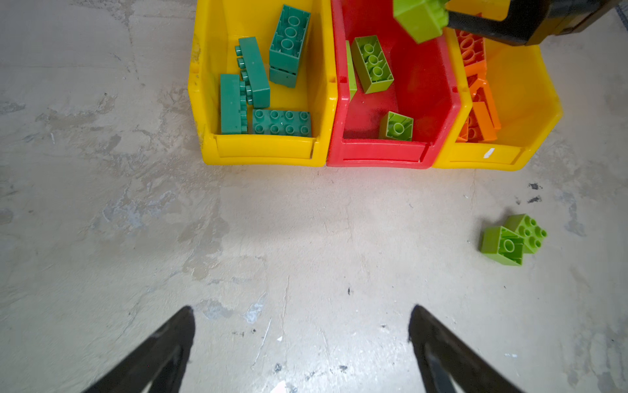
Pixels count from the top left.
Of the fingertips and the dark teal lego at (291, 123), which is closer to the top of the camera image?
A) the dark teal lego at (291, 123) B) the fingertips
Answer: A) the dark teal lego at (291, 123)
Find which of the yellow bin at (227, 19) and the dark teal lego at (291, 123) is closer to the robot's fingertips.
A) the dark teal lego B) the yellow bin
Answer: A) the dark teal lego
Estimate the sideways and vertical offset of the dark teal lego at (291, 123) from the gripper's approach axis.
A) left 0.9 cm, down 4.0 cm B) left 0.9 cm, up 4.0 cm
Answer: B) left 0.9 cm, up 4.0 cm
